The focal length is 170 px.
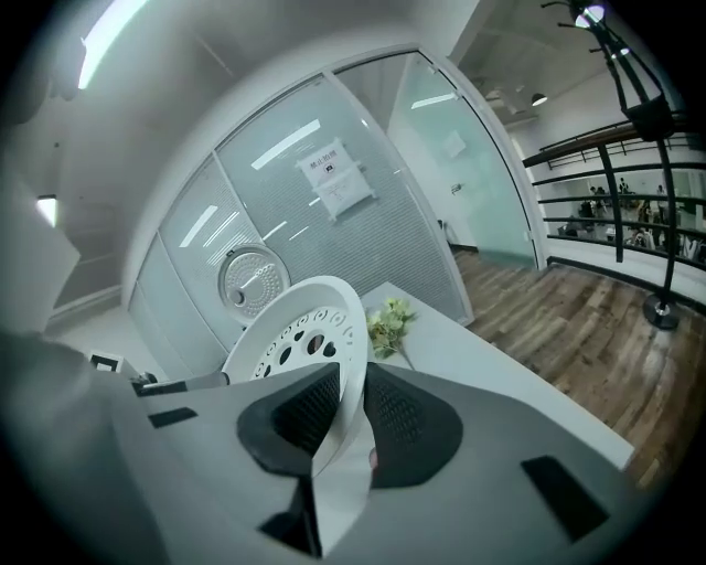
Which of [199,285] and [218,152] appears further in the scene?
[199,285]

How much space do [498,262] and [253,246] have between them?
2.369 meters

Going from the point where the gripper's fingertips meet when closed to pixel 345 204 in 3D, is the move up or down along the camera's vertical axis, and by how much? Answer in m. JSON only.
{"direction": "up", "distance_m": 0.565}

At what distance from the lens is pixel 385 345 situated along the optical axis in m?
0.389

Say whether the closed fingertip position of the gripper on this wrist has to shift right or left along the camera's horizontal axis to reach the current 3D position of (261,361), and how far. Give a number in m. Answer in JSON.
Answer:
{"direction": "left", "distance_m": 0.105}

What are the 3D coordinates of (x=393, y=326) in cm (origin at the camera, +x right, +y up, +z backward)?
(11.6, -12.0, -43.5)

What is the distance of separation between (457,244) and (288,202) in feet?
8.786

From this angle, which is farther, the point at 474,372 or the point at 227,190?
the point at 227,190

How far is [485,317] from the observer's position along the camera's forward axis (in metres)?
1.131

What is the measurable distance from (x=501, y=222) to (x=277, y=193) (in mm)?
2049

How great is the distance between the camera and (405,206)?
1.045 metres

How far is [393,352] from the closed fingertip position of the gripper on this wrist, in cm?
34.8

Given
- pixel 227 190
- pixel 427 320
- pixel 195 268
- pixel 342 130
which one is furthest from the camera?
pixel 195 268

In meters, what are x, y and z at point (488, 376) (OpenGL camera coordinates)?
(0.226, -0.156, -0.205)

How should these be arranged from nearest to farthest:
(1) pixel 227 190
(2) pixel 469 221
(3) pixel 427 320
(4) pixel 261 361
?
(4) pixel 261 361
(3) pixel 427 320
(1) pixel 227 190
(2) pixel 469 221

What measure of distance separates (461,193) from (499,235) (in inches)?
26.17

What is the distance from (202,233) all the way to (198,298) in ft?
2.129

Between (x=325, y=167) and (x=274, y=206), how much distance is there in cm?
45.6

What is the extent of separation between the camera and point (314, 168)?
3.233 feet

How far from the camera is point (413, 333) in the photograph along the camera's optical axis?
0.425 m

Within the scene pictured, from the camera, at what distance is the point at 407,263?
44.88 inches

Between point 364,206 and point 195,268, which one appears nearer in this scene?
point 364,206

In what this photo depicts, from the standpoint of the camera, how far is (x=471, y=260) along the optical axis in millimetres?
2015

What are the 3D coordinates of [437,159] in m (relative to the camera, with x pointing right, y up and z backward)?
(1.061, 1.496, -1.628)

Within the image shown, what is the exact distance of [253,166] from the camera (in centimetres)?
99.5

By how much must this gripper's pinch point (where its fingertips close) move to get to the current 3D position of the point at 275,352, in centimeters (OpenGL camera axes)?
(-8.6, -3.5, -8.1)

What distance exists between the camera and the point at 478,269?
1.749 m
